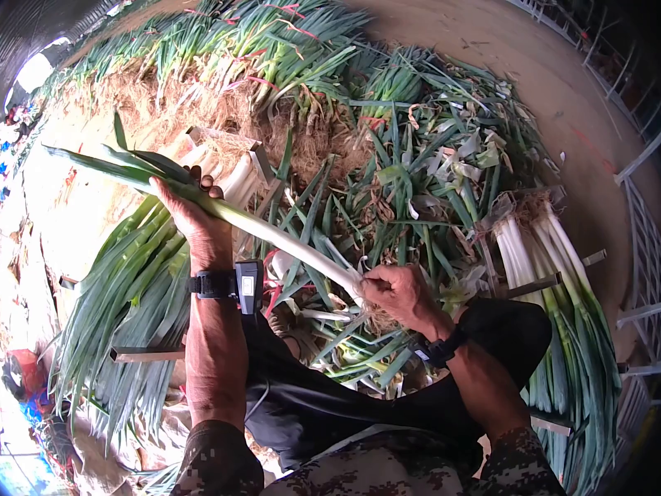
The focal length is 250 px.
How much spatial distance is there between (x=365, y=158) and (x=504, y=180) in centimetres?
59.4

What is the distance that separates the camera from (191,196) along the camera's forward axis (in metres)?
0.318

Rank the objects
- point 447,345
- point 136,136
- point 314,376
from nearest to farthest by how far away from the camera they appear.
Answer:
point 447,345
point 314,376
point 136,136

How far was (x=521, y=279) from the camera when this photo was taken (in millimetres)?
548

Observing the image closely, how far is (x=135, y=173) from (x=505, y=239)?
0.879m

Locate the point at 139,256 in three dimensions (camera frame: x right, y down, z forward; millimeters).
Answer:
(-455, 20, 483)

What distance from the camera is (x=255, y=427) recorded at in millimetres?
336

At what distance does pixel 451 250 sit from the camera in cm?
78.3

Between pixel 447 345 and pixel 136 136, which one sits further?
pixel 136 136

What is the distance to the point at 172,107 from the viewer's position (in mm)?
1054

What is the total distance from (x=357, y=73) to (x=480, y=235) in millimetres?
959

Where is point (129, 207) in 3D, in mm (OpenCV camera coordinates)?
(-1032, -210, 997)

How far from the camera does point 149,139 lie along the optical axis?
1123mm

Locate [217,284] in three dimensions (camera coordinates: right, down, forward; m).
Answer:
(-0.143, 0.047, 0.298)

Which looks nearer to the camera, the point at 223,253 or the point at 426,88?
the point at 223,253

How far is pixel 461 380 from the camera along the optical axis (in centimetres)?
29.2

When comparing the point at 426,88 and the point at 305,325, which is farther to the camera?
the point at 426,88

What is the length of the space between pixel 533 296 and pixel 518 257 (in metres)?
0.119

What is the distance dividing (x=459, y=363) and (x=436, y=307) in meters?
0.089

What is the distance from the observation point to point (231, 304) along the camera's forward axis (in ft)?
1.017

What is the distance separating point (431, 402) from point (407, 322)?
220 millimetres

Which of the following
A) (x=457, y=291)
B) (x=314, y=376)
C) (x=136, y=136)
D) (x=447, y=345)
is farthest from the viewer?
(x=136, y=136)

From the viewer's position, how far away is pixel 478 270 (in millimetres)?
694
